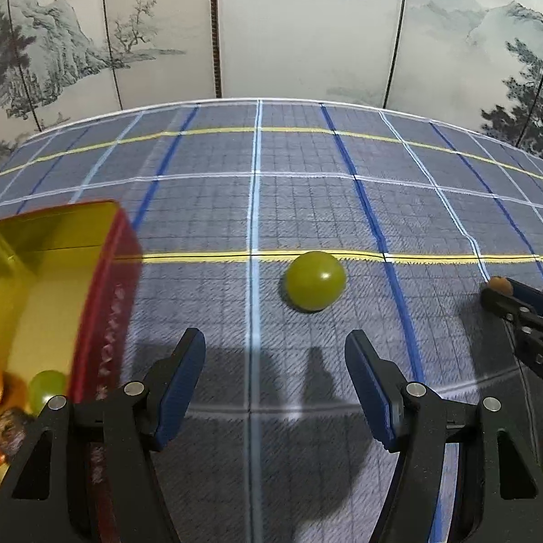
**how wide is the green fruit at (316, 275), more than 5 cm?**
No

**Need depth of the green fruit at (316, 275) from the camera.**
15.8 cm

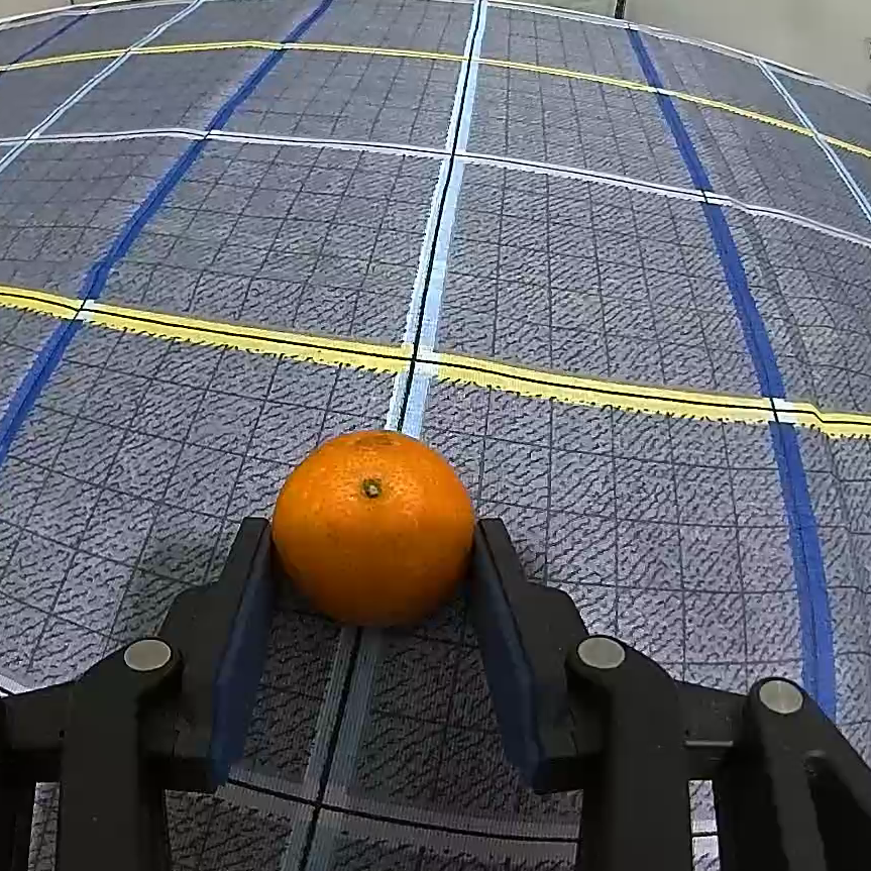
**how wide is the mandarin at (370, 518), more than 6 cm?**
No

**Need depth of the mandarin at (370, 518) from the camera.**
10.5 cm

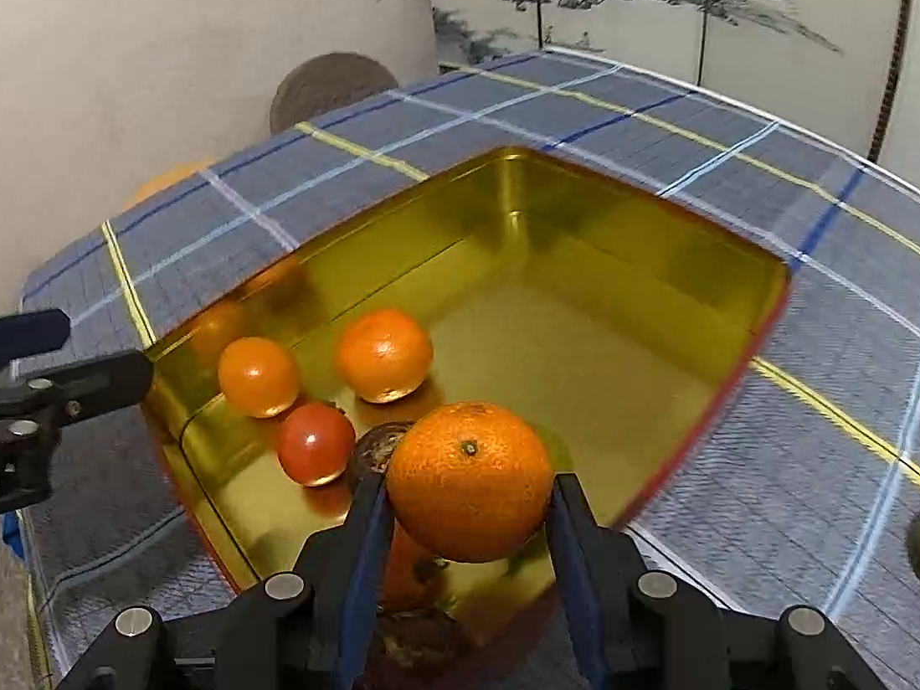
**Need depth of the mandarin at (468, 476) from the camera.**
10.7 cm

